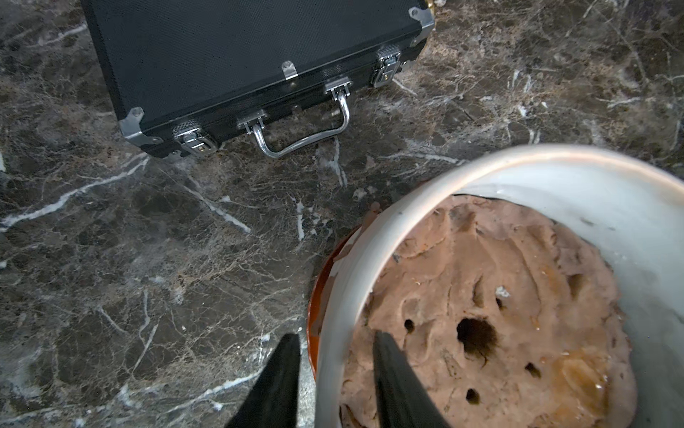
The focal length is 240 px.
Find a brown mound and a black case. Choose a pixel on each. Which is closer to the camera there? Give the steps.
Brown mound: pixel (481, 296), depth ≈ 12.9 cm
Black case: pixel (240, 55), depth ≈ 21.3 cm
Depths: 12.9 < 21.3
Closer: brown mound
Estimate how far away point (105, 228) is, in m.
0.24
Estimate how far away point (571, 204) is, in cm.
12.2
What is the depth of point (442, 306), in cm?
12.9
